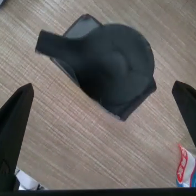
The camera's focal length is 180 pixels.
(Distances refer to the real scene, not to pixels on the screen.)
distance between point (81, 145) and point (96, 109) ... 1.7 inches
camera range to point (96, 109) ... 7.7 inches
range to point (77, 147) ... 7.7 inches
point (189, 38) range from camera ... 7.9 inches
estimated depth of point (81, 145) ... 7.8 inches
